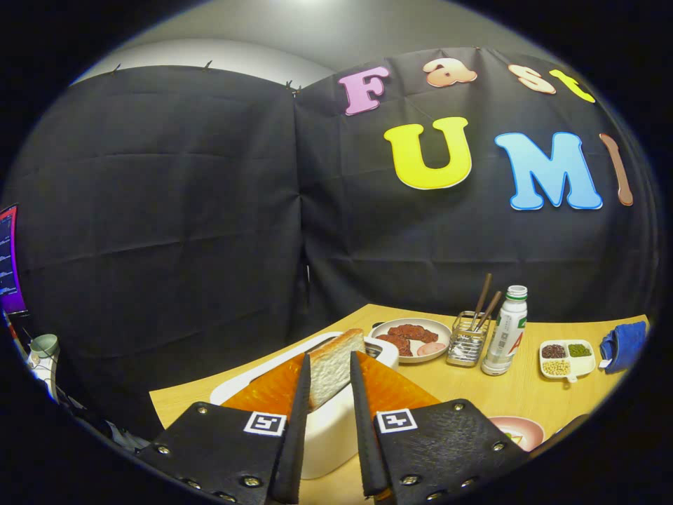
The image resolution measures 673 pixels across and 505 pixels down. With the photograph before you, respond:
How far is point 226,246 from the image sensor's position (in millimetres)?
804

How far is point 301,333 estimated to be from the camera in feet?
3.56

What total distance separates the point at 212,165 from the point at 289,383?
918 mm

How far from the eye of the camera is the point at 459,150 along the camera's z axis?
62.6cm

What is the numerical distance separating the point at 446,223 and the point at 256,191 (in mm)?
754

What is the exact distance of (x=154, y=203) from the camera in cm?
57.6

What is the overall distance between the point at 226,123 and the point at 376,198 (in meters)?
0.75

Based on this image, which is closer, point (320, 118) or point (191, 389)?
point (191, 389)

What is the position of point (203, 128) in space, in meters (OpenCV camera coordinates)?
(-0.531, -0.587, 0.680)

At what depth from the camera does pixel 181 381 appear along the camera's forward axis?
1.935 feet

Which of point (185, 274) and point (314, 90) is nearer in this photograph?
point (185, 274)

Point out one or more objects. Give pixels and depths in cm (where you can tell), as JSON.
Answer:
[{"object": "pale wooden tabletop", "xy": [507, 392]}, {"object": "pale wall", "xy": [325, 34]}, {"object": "white toaster", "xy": [332, 428], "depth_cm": 13.1}]

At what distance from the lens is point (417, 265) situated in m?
0.77

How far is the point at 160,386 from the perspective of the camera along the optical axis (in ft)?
1.69

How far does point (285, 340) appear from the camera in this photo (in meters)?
1.00

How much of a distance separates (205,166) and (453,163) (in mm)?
895

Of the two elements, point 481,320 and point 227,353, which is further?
point 227,353

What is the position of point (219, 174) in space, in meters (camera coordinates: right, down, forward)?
(-0.455, -0.352, 0.767)
